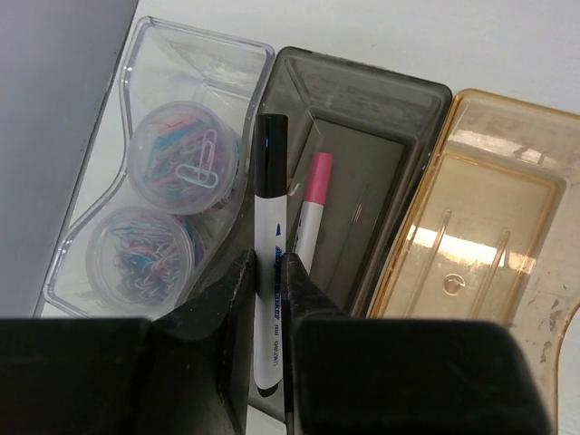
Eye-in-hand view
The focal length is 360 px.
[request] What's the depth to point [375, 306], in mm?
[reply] The depth is 202 millimetres.
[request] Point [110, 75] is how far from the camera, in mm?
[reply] Depth: 301 millimetres.
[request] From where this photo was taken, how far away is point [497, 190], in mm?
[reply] 198 millimetres or so.
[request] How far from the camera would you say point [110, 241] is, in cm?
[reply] Approximately 19.6 centimetres.
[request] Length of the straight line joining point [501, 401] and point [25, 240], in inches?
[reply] About 13.4 inches.
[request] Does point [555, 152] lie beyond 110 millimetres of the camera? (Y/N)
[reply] Y
